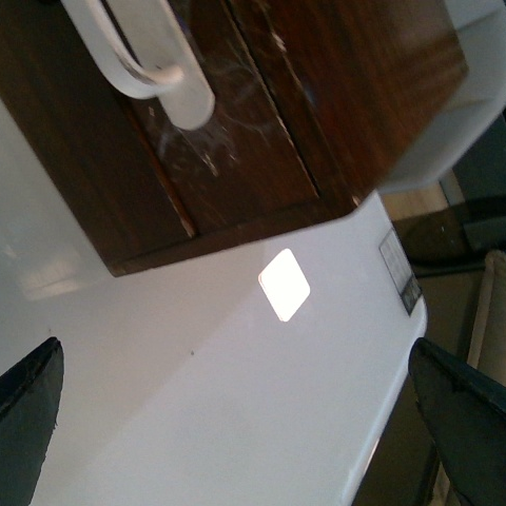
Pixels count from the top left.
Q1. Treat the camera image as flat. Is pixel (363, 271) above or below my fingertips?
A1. above

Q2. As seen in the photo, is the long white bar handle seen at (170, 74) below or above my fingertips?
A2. above

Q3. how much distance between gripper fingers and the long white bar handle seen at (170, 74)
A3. 13 cm

